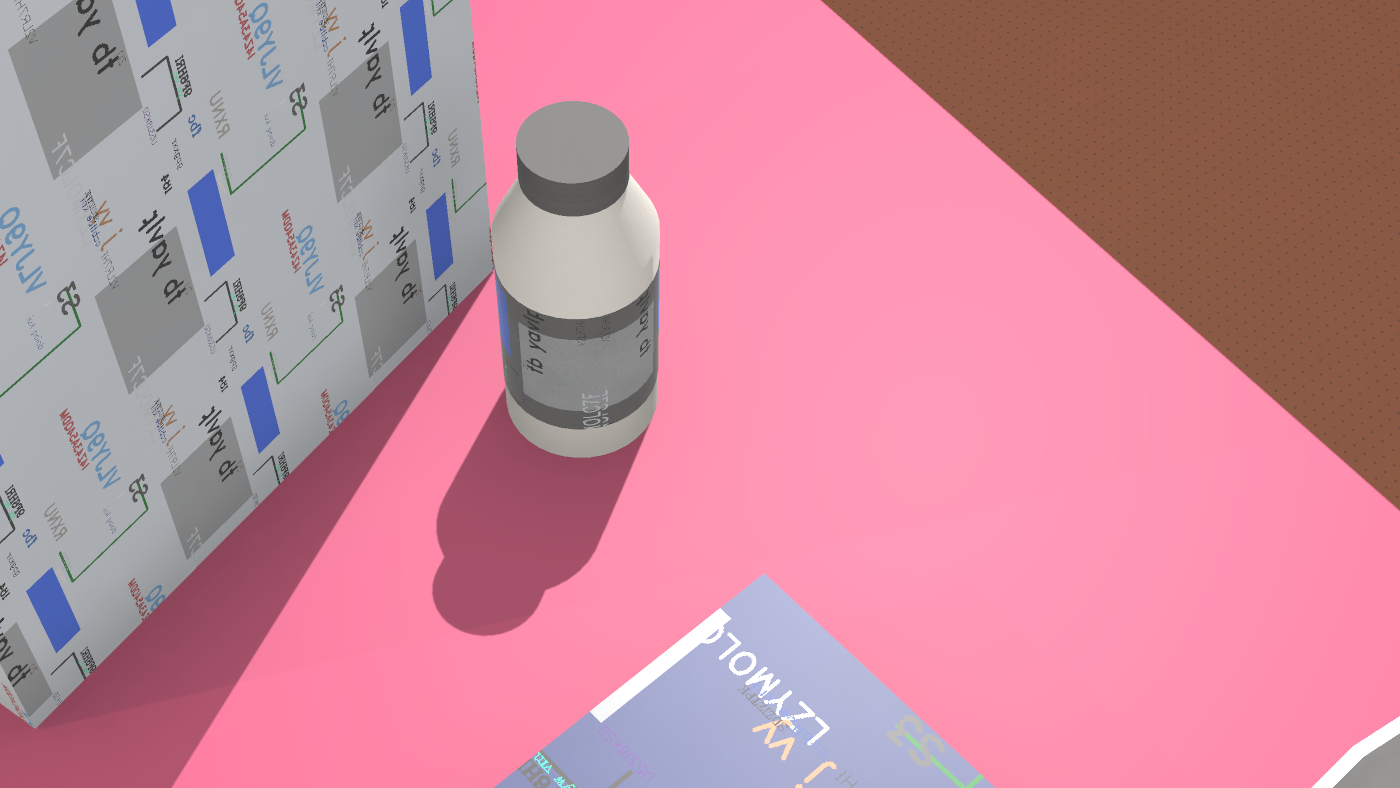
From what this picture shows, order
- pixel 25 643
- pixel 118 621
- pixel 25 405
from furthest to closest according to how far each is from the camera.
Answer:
pixel 118 621 > pixel 25 643 > pixel 25 405

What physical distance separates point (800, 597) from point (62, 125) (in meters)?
0.250

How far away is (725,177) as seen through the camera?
669 millimetres

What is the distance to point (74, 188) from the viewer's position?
1.456 ft

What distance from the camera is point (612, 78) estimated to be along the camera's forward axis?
696 millimetres

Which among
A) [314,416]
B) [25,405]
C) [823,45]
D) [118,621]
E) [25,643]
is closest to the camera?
[25,405]

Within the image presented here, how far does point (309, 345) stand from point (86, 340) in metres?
0.097

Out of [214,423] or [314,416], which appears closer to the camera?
[214,423]

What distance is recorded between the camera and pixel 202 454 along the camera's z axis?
545 mm

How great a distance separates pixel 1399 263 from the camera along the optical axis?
5.553 ft

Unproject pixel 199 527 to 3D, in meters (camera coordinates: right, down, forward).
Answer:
(-0.143, 0.038, 0.563)

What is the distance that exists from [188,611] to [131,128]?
0.553 feet

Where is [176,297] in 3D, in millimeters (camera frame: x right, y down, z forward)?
(-132, -24, 498)

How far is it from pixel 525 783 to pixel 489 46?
30.2 cm

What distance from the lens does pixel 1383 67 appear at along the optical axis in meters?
1.835

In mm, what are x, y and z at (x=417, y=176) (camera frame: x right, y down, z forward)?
(-82, -63, 571)

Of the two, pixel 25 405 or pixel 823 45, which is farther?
pixel 823 45

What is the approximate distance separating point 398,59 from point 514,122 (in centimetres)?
15.1

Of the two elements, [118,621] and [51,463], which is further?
[118,621]

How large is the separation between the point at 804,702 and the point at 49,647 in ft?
0.663

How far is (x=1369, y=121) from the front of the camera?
1.793 metres

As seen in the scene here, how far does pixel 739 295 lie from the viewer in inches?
25.16

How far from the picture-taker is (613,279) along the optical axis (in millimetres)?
537
